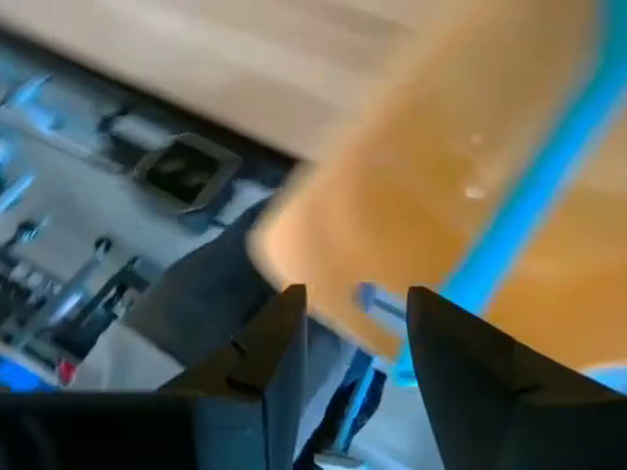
1. depth of the spot at (203, 62)
(Unit: inches) A rough figure will do.
8 inches.
2. Find the distance between the spot at (596, 304) and the camera. (Unit: inches) A rough figure will do.
7 inches.
3. Need to know the nearer one: the spot at (299, 260) or the spot at (99, 191).
The spot at (299, 260).
4. Less than 8 inches between the lens and the spot at (261, 315)?
Yes.
